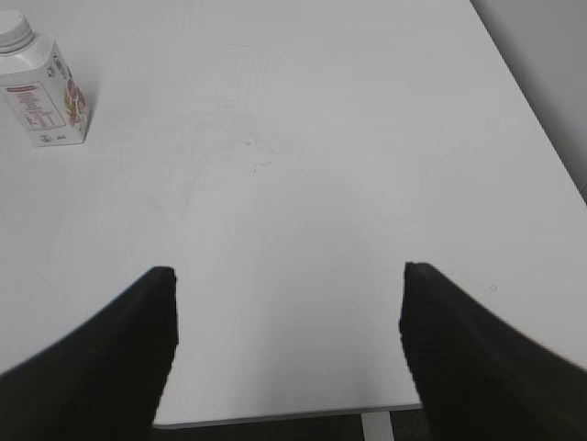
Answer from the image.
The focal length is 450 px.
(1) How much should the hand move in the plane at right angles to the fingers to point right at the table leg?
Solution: Aligning the claw with the table leg in the gripper's own frame takes 6.3 centimetres right and 20.8 centimetres down.
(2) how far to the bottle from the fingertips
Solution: Right now, the bottle is 39.0 centimetres from the gripper tips.
